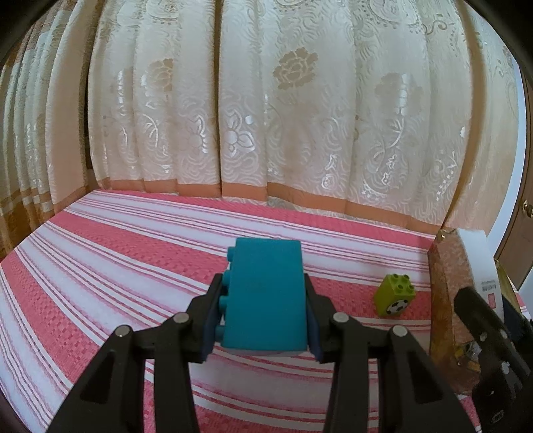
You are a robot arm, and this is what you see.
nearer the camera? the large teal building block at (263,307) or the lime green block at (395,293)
Comparing the large teal building block at (263,307) and the lime green block at (395,293), the smaller distance from the camera belongs to the large teal building block.

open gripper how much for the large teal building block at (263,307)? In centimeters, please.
Width-wise, the large teal building block at (263,307) comes in at 3.8 cm.

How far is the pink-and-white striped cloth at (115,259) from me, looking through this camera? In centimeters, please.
The distance between the lens and the pink-and-white striped cloth at (115,259) is 22.2 cm.

